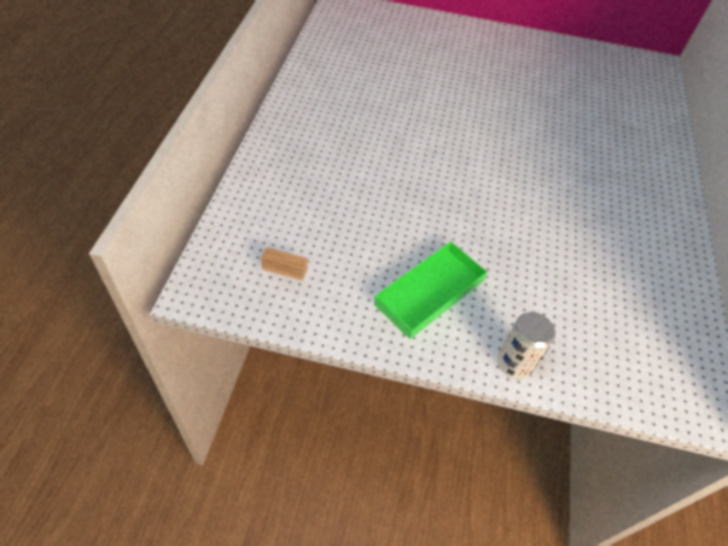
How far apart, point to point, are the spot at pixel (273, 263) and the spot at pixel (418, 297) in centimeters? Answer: 27.7 centimetres
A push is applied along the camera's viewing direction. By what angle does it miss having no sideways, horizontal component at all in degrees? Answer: 36°
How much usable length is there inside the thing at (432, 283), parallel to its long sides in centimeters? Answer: 20.0 centimetres
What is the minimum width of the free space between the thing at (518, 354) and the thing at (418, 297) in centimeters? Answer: 11.9 centimetres
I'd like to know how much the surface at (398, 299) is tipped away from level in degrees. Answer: 1°
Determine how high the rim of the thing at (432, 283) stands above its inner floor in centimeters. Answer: 3.0 centimetres
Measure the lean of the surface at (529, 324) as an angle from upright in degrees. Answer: 90°
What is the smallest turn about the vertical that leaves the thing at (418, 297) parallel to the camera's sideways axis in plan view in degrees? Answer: 42°
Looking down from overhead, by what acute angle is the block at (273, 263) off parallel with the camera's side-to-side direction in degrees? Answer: 16°
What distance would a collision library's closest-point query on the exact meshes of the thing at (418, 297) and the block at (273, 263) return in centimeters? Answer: 14.1 centimetres
